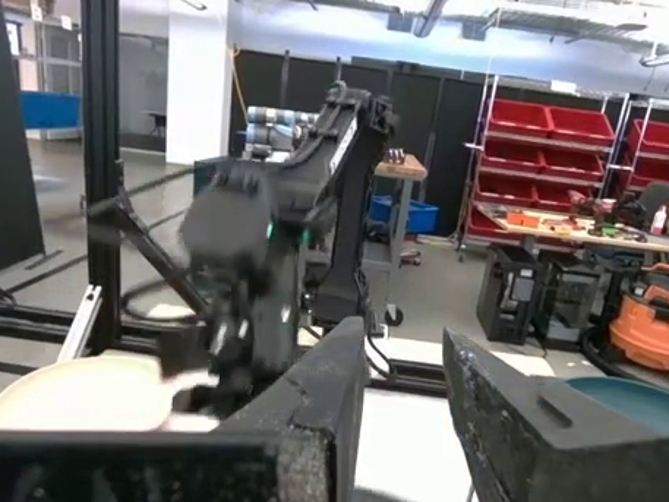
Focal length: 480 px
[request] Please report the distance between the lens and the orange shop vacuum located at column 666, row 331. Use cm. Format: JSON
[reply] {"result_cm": 250}
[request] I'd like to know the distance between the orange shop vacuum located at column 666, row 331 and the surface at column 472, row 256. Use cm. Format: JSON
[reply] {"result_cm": 200}
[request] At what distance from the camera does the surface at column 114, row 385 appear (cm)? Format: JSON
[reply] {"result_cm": 64}
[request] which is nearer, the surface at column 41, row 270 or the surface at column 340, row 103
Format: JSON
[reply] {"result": "surface at column 340, row 103"}
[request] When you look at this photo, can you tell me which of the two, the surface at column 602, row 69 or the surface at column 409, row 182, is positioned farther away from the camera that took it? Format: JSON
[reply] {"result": "surface at column 602, row 69"}
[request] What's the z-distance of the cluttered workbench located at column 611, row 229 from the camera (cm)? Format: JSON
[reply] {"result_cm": 298}
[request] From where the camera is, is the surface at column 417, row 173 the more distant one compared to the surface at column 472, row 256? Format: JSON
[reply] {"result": false}
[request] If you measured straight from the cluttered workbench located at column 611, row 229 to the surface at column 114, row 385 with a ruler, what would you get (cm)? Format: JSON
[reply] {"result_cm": 315}
